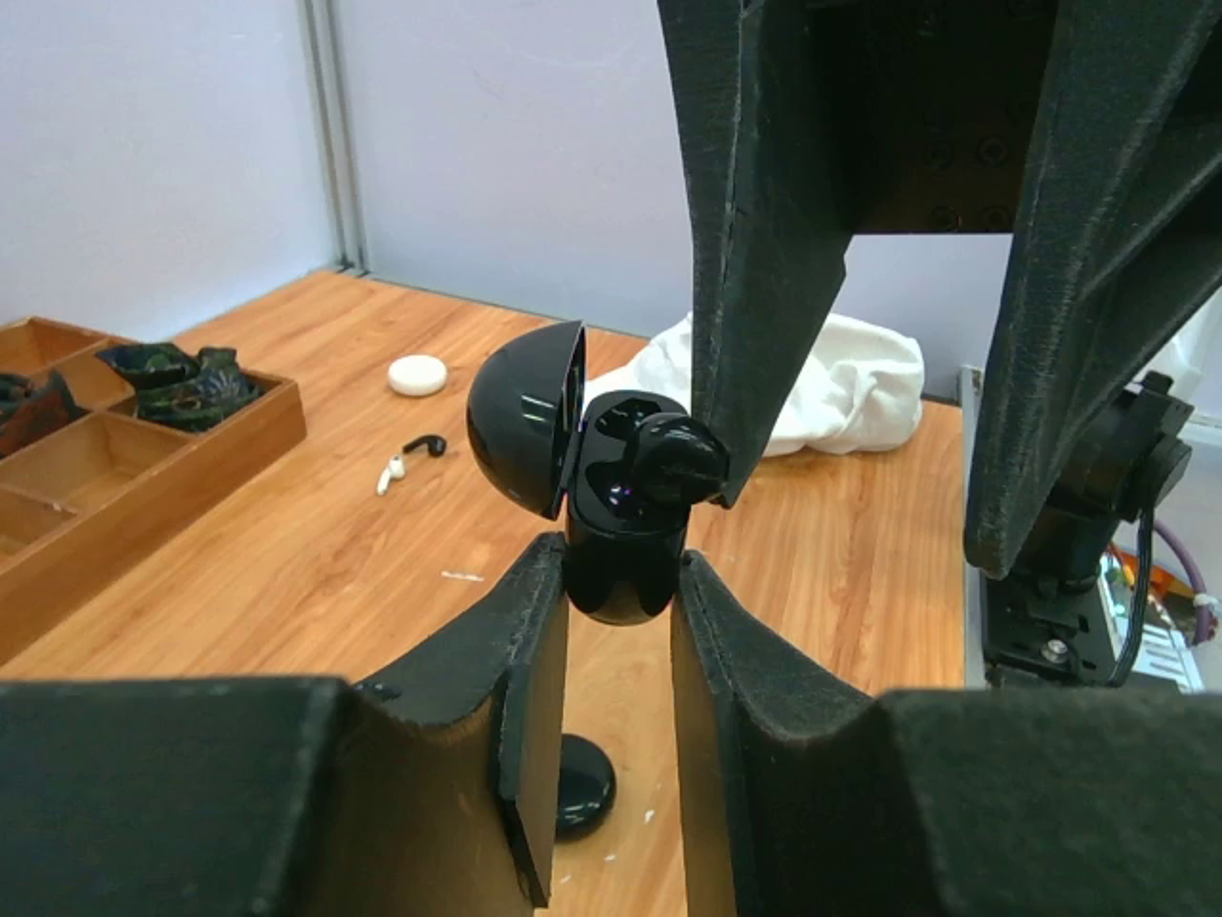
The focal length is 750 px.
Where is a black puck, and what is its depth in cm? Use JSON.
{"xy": [583, 788], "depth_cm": 32.4}
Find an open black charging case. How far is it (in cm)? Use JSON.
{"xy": [615, 501], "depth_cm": 11.6}
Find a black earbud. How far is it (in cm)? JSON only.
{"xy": [673, 455], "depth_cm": 11.3}
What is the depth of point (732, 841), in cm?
6.0
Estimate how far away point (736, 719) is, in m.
0.065
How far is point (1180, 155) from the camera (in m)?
0.102
